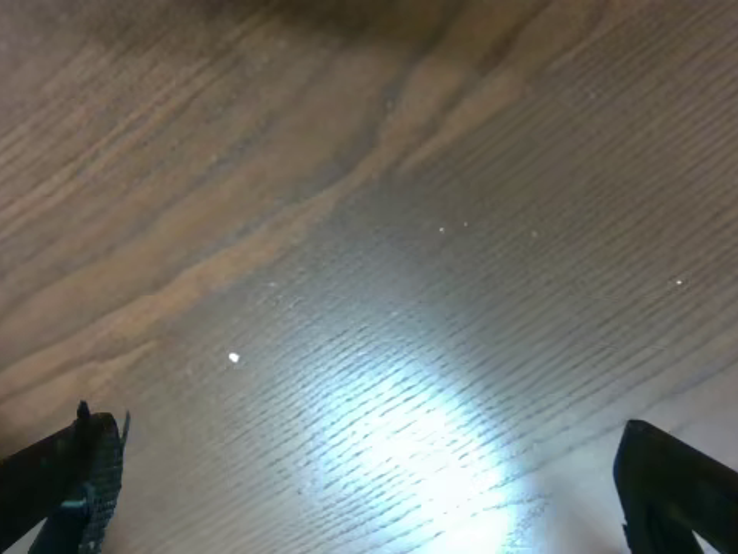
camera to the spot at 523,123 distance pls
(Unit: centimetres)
21.3 cm
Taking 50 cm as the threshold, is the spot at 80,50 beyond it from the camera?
no
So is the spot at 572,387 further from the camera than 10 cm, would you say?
yes
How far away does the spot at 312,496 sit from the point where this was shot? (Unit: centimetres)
25.6 cm
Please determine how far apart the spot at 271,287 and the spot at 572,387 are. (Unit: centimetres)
15.2 cm
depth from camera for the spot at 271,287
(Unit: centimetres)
23.1 cm
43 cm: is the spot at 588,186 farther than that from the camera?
no
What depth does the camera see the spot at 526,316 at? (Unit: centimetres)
23.3 cm
